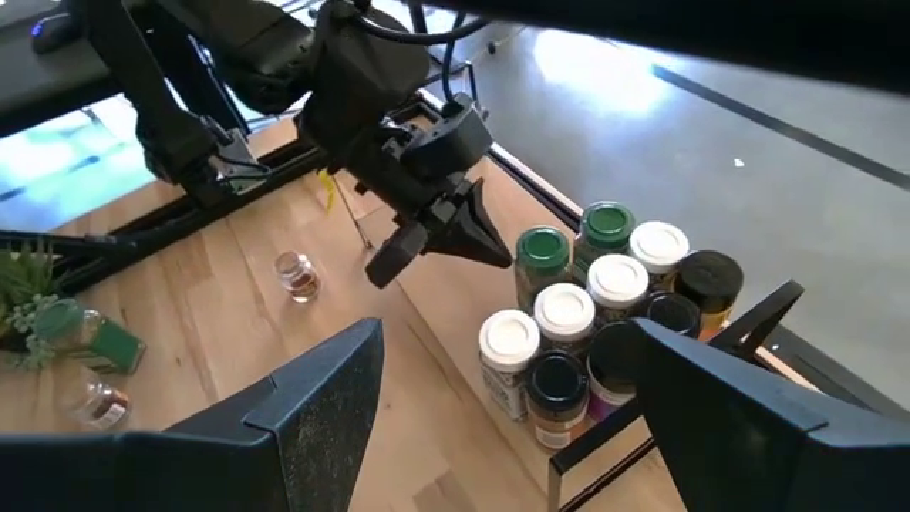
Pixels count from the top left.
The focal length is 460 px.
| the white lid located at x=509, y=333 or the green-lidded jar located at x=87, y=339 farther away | green-lidded jar |
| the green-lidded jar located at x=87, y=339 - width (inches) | 2.3 |
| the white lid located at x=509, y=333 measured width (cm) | 4.3 |
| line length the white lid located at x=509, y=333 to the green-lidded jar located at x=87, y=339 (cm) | 47.5 |
